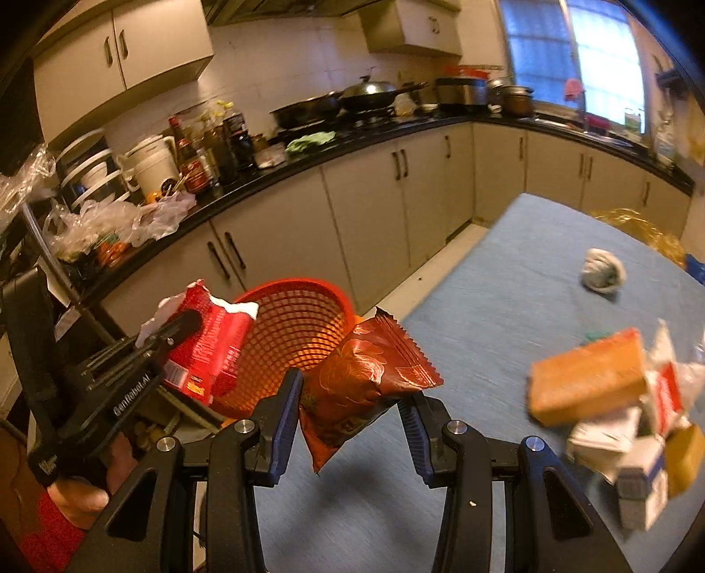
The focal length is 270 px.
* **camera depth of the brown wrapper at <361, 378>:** 0.09m.
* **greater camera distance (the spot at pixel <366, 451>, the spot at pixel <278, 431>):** The spot at pixel <366, 451>.
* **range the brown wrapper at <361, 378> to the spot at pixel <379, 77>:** 1.93m.
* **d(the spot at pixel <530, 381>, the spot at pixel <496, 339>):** 0.06m.
